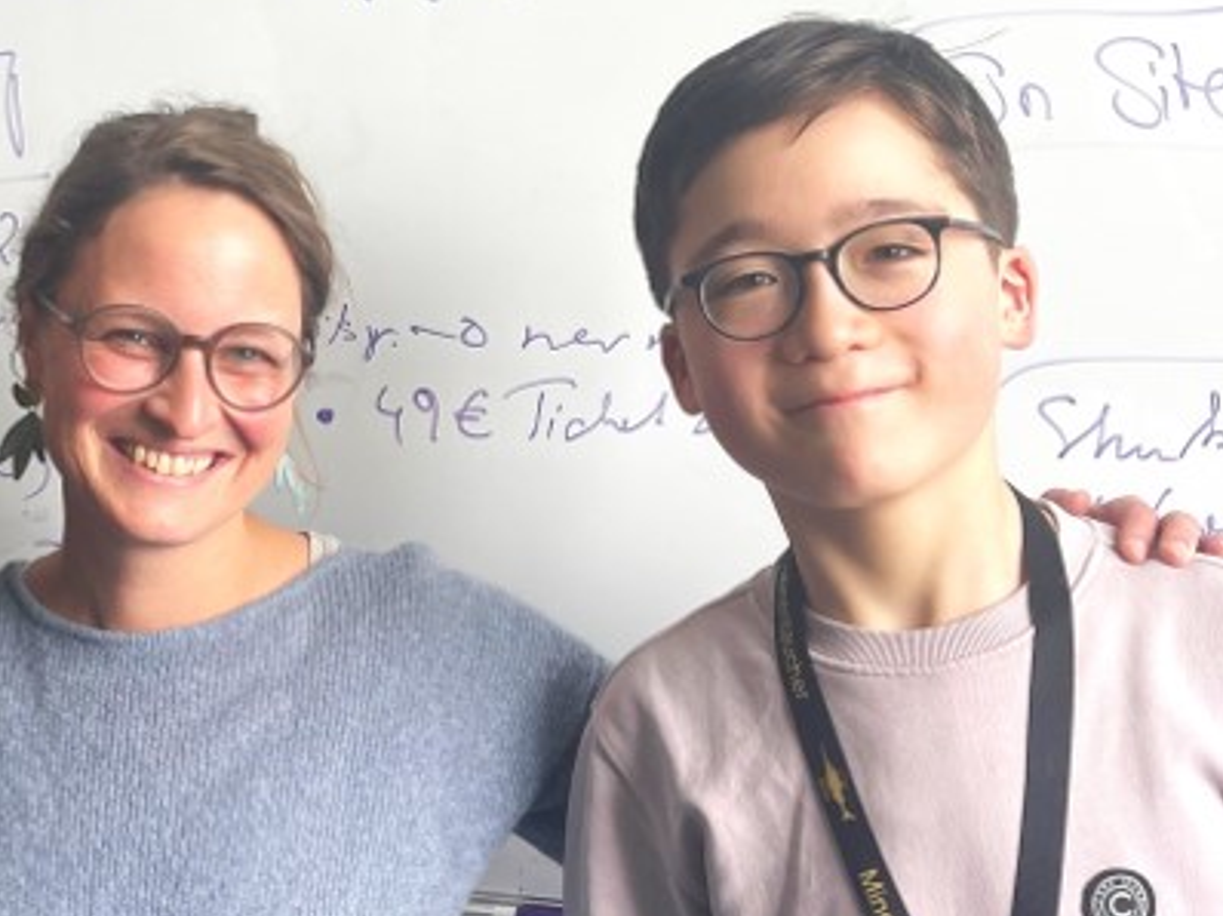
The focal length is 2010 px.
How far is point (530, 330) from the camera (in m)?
1.024
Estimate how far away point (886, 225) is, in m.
0.774
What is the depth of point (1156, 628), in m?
0.792
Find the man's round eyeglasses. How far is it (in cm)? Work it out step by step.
Pixel: (849, 259)
Edge pixels: (668, 311), (1000, 235)
Span in the image = sqrt((1000 - 668)^2 + (311 - 235)^2) = 341 px
Actual span ≈ 13.2 cm
Distance from the camera = focal length * actual span / span in the image = 2010 * 13.2 / 341 = 77.8 cm
